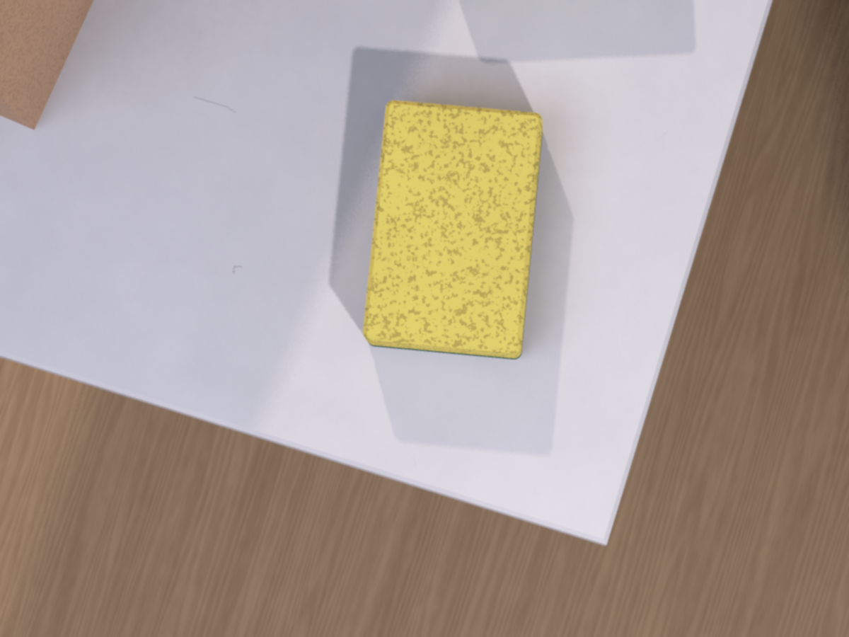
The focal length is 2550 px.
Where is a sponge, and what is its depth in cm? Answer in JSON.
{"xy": [453, 229], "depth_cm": 113.8}
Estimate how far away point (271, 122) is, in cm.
118.0
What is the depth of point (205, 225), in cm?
117.6
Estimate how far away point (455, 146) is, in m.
1.142
